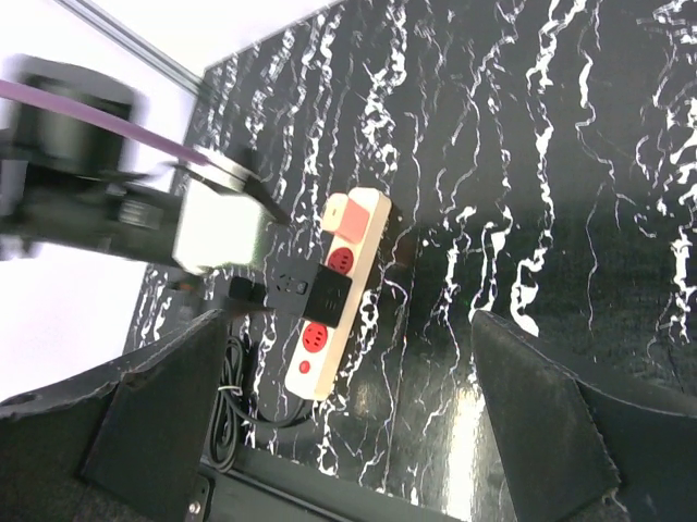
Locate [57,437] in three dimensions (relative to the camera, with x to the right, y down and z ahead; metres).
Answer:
(-0.045, 0.026, 0.065)

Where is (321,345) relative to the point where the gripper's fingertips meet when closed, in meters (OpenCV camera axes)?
(-0.032, 0.068, 0.321)

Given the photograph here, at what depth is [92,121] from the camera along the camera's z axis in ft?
0.78

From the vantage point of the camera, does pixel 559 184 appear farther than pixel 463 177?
No

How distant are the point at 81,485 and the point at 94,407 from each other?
0.01 m

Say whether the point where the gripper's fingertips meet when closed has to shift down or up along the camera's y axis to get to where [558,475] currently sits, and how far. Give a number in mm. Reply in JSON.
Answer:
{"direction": "down", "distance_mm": 24}

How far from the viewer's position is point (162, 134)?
3.016 ft

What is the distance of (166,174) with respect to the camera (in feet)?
2.93

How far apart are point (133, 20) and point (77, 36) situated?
0.10 m

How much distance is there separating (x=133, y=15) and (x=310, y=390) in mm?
802

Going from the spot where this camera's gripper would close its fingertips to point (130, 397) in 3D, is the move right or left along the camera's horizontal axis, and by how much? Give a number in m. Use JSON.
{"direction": "left", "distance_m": 0.043}

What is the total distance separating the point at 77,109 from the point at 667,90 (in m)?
0.45

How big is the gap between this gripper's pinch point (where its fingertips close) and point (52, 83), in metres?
0.22

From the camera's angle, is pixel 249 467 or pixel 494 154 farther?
pixel 249 467

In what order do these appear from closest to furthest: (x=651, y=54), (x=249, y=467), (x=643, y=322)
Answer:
(x=643, y=322), (x=651, y=54), (x=249, y=467)

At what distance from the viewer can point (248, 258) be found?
10.36 inches

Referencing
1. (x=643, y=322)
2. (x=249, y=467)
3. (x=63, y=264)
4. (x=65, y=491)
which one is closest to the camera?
(x=65, y=491)

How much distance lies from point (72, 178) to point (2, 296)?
58.8cm

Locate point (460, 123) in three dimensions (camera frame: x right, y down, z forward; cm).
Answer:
(12.3, -16.4, 48.8)

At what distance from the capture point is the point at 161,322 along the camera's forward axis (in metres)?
0.73

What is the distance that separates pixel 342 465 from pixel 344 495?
0.03 m

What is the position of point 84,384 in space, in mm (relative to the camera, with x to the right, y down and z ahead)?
(-54, 24, 85)

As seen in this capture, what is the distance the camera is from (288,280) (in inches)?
17.54

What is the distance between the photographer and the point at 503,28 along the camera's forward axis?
49.2cm

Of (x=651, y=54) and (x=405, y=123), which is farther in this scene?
(x=405, y=123)

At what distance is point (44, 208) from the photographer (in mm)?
268

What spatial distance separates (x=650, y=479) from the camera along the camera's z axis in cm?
6.1
